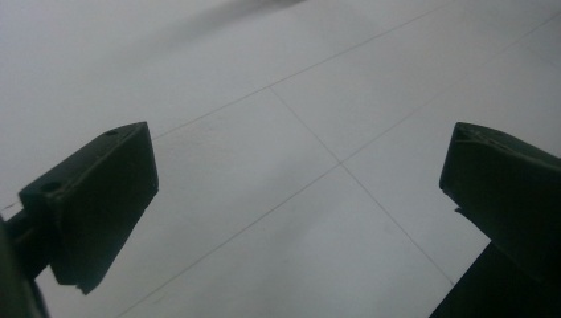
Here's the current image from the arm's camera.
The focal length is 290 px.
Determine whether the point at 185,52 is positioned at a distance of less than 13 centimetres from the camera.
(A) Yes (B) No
B
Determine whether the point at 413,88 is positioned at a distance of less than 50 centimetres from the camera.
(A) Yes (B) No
A
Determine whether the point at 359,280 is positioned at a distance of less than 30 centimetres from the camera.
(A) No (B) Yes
B
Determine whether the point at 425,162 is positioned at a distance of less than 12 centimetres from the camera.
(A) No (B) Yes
A
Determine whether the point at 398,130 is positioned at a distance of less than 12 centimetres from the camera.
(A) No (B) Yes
A
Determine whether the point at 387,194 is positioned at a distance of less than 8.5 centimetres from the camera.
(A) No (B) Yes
A
